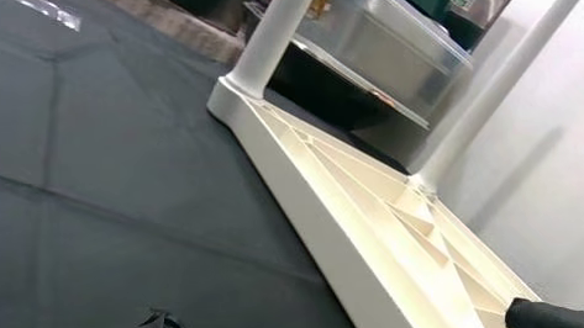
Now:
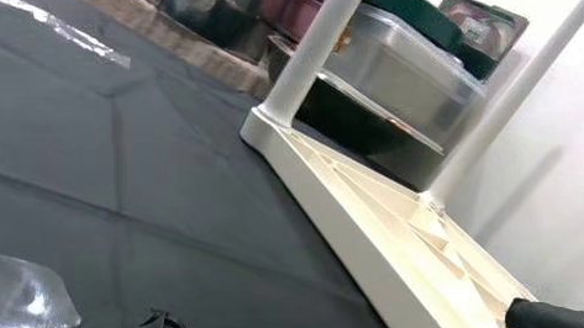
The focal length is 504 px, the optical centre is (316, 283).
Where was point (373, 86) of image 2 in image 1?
[354, 57]
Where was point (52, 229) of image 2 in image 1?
out of view
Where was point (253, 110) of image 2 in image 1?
[221, 79]
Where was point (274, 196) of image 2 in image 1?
[240, 172]
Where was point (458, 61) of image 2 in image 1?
[444, 29]
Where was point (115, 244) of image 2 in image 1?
[33, 227]
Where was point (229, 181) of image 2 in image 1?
[187, 156]
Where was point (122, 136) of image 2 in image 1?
[62, 104]
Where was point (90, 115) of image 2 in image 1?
[24, 80]
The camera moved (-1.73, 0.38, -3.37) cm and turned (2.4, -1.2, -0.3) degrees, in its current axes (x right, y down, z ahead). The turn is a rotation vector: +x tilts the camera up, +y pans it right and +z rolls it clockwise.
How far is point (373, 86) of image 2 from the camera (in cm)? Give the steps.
Match in image 1: (354, 57)
Lens distortion: small
Corrected for the turn = (354, 57) rotated by (-2.4, 1.2, 0.3) degrees = (365, 82)
Shift in x = 365 − 373 = -8 px, too small to triangulate
Depth by eye ≈ 89.8 cm
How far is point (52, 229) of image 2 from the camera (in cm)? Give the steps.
Match in image 1: out of view, so can't triangulate
Depth by eye ≈ 23.8 cm
